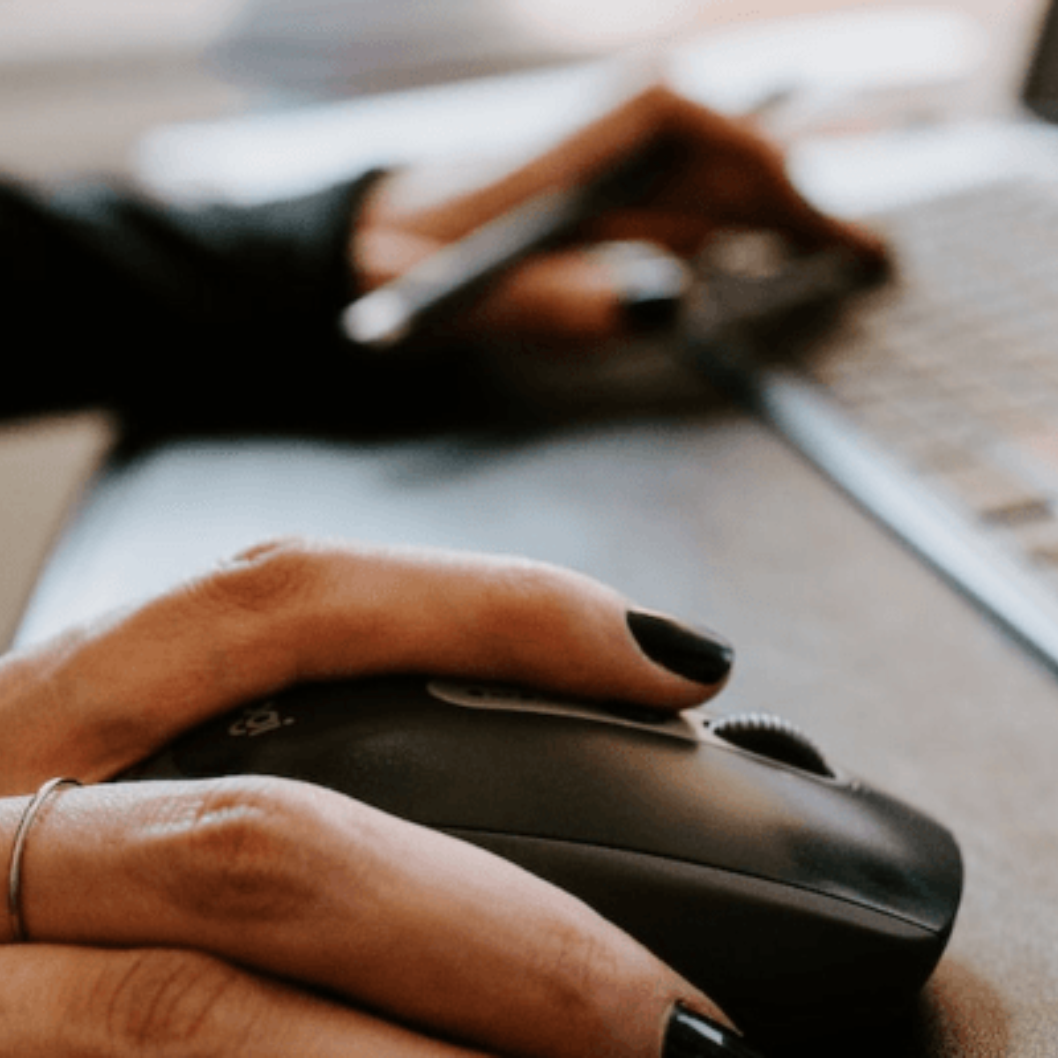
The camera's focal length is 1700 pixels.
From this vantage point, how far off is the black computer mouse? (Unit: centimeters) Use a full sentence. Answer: From where the picture was taken, the black computer mouse is about 20.2 cm away.
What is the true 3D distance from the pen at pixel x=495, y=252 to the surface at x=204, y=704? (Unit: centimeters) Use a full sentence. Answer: The straight-line distance between the pen at pixel x=495, y=252 and the surface at x=204, y=704 is 15.0 cm.
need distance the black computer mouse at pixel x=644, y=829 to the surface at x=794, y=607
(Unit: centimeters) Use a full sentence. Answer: The surface at x=794, y=607 lies at a distance from the black computer mouse at pixel x=644, y=829 of about 6.6 cm.
